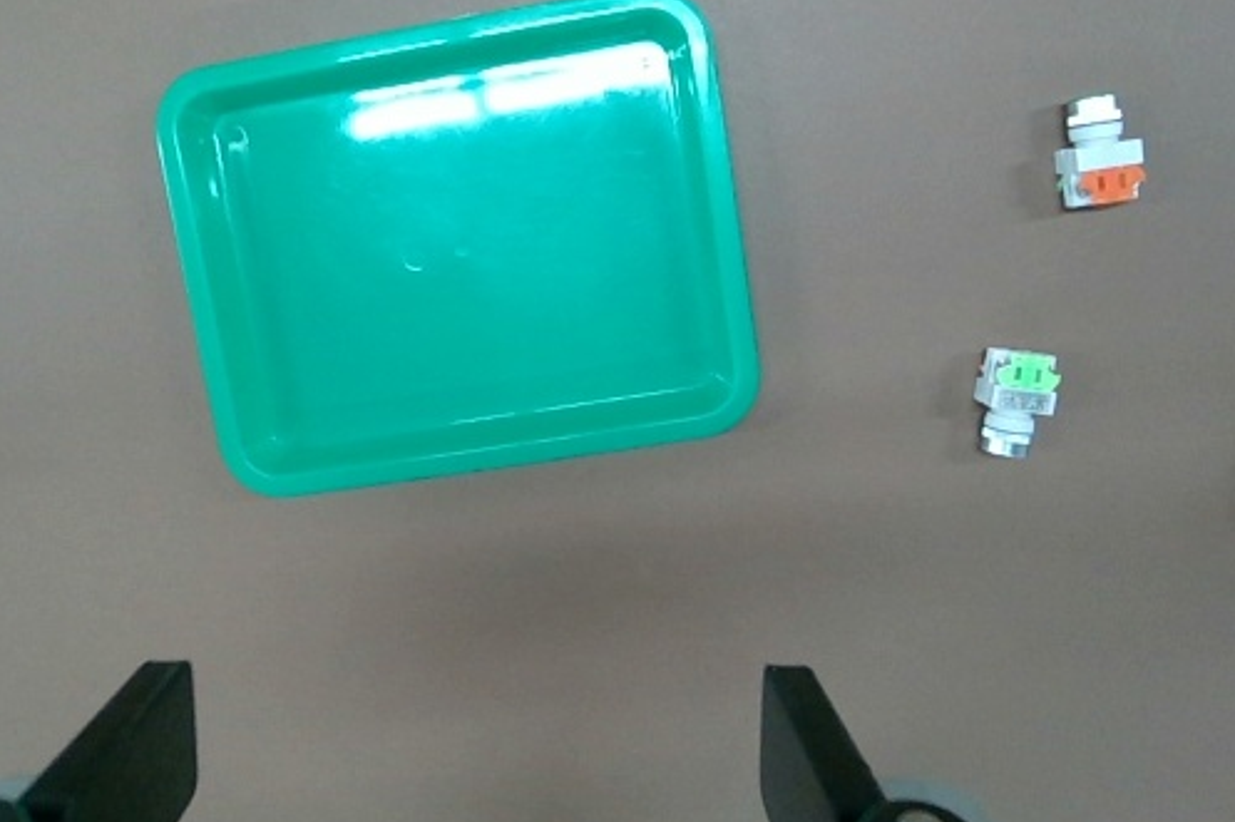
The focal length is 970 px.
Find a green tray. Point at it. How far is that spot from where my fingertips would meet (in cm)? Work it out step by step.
Where the fingertips would meet: pixel (481, 687), depth ≈ 16.4 cm
Green tray: pixel (460, 232), depth ≈ 59.6 cm
Forward = object depth − fingertip depth = 59.6 − 16.4 = 43.2 cm
Right of the fingertips ≈ -4.0 cm
Down from the fingertips ≈ -11.9 cm
Total distance = √(forward² + right² + down²) = √(43.2² + (-4.0)² + (-11.9)²) = 45.0 cm
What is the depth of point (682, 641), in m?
0.619
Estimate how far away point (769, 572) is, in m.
0.610
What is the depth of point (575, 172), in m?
0.587
